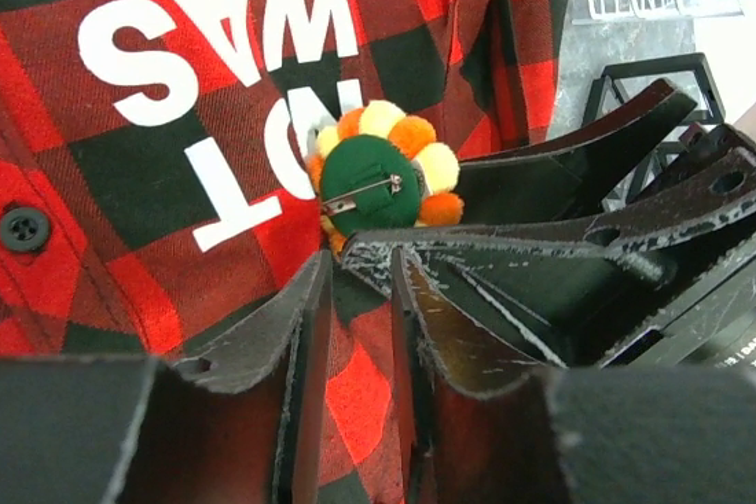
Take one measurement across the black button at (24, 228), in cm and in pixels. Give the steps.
Real size ~ 1.2 cm
Edge pixels: (24, 208), (24, 252)
Size in pixels = 252 - 208 = 44 px
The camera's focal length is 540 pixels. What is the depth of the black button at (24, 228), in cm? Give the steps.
Distance from the camera = focal length * real size / size in pixels = 540 * 1.2 / 44 = 14.7 cm
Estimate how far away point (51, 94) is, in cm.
15.0
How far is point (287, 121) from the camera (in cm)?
19.5
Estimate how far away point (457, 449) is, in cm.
6.3
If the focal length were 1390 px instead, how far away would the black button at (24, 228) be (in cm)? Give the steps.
Distance from the camera = focal length * real size / size in pixels = 1390 * 1.2 / 44 = 37.9 cm
